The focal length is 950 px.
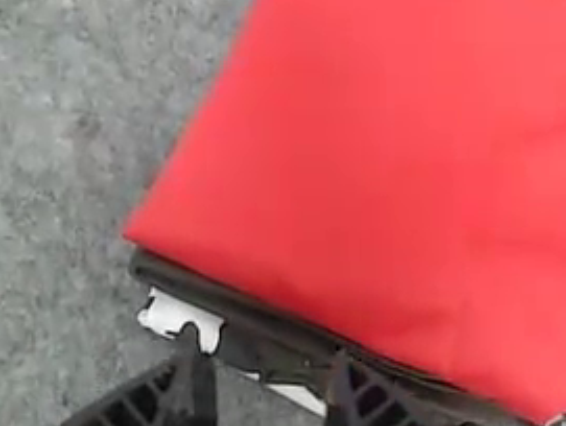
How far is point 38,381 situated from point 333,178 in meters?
0.111

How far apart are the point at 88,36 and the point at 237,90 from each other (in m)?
0.072

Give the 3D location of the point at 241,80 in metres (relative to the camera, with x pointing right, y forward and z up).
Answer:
(-0.013, 0.287, 0.040)

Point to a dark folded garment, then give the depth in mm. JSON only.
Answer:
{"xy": [218, 316], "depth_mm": 292}

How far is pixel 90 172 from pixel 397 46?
10.9 cm

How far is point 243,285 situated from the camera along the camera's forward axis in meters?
0.276

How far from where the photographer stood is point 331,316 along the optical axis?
0.277 meters

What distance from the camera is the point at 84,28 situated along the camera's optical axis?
328 millimetres

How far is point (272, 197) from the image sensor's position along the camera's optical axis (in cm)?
27.7

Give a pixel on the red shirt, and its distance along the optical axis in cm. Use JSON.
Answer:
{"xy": [429, 184], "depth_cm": 28.8}

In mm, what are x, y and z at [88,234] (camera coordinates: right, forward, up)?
(-64, 308, -7)

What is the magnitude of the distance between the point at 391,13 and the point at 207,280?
103 millimetres

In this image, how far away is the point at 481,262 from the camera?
28.4 cm

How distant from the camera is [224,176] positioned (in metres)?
0.278

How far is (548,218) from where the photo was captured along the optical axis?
294 mm

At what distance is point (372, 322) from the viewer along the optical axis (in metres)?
0.277
